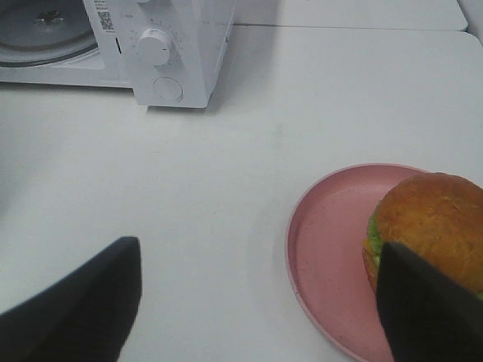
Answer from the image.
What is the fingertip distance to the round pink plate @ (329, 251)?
roughly 27.7 cm
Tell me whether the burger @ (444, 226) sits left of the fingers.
no
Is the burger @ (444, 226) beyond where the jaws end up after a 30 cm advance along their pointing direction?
no
